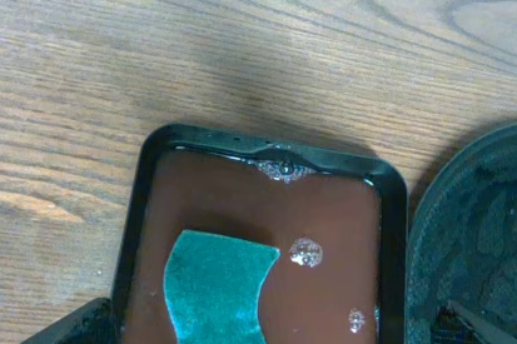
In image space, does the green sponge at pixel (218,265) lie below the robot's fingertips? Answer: no
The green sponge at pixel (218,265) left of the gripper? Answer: yes
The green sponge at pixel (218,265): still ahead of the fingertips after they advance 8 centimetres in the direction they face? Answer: yes
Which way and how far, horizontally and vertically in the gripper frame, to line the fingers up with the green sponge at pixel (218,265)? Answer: left: 3.7 centimetres, then down: 9.3 centimetres
